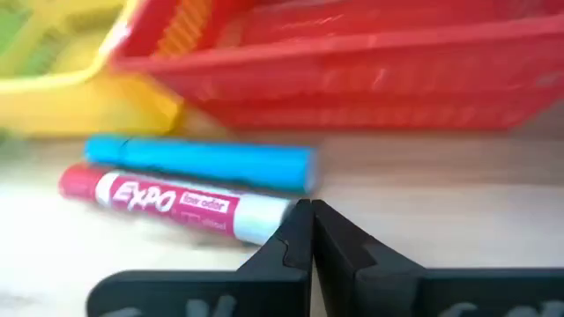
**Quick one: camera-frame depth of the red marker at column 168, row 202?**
Close to 11.4 cm.

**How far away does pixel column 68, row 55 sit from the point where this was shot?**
Around 21.8 cm.

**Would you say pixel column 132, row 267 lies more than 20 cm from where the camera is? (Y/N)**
N

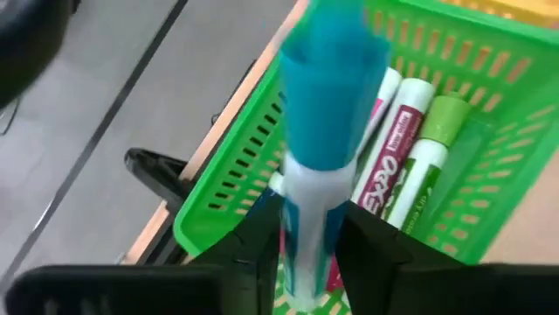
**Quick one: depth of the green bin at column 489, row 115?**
Close to 14.1 cm.

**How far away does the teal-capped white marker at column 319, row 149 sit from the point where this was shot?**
Around 6.1 cm.

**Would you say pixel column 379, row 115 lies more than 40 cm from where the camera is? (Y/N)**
N

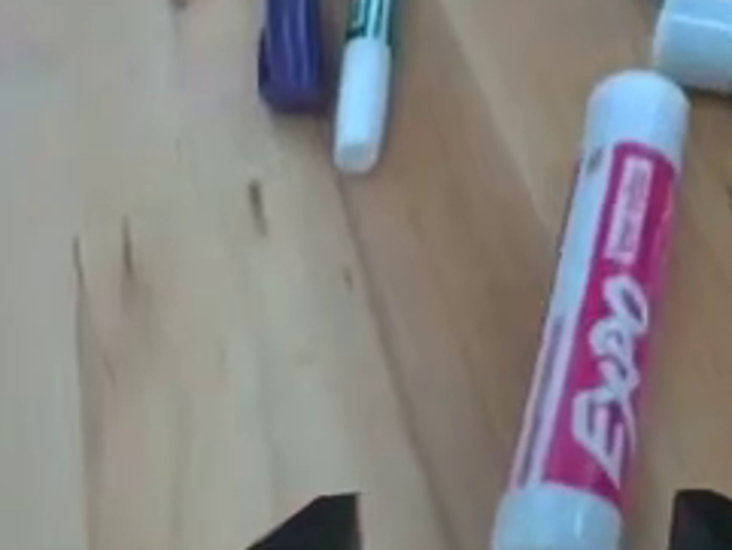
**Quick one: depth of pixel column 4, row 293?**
Close to 19.6 cm.

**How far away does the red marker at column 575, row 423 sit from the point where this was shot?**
Around 13.2 cm.

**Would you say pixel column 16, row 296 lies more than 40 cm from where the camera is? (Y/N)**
N

